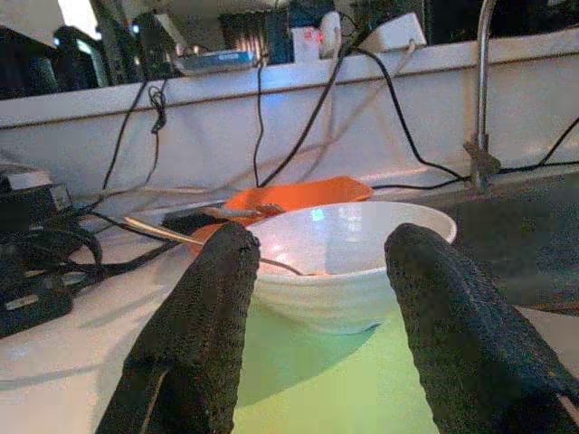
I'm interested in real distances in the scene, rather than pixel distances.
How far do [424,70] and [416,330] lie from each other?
60.8 cm

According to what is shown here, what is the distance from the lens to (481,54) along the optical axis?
1.848ft

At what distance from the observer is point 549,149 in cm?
68.3

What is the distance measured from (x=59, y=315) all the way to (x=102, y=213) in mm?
266

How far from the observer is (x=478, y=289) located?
7.0 centimetres

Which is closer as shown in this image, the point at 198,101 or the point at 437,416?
the point at 437,416

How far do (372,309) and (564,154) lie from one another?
0.683 metres

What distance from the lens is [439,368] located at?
2.84 inches

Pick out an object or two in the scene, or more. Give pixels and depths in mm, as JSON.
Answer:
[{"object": "white bowl", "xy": [348, 261], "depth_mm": 308}]

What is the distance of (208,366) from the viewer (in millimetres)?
62

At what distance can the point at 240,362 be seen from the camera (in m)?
0.077

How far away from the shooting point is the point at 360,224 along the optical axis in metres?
0.317

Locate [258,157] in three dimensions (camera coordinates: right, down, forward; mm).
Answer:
(-58, -98, 603)

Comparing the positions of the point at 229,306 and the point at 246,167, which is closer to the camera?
the point at 229,306

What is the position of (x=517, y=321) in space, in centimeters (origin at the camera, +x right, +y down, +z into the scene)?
(3.9, 1.8, 6.4)

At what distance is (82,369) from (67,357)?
0.031 metres

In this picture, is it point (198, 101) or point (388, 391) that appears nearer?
point (388, 391)

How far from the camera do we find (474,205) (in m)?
0.585
